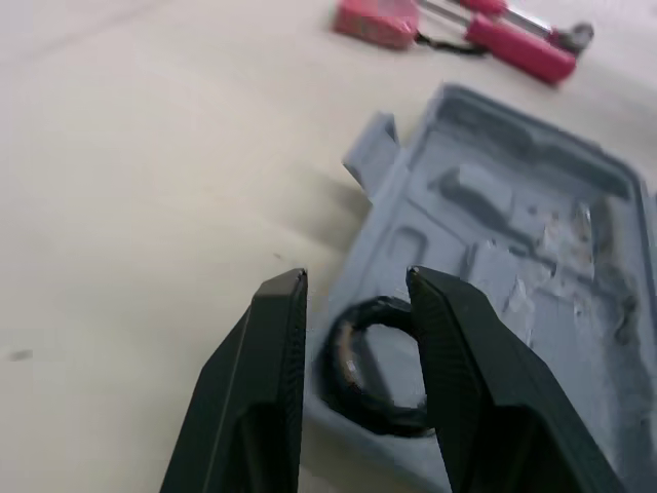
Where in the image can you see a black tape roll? 378,365
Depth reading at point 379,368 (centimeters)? 12
